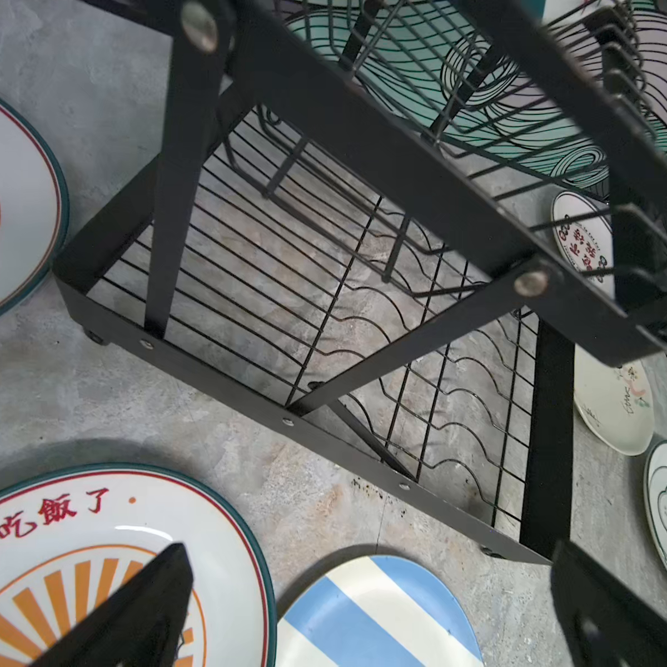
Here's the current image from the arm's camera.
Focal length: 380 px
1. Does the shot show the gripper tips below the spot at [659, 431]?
yes
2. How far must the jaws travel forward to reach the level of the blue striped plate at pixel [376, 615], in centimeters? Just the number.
11
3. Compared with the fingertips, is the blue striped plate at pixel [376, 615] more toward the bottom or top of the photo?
bottom
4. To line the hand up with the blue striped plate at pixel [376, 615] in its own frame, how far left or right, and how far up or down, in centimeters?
1 right and 21 down
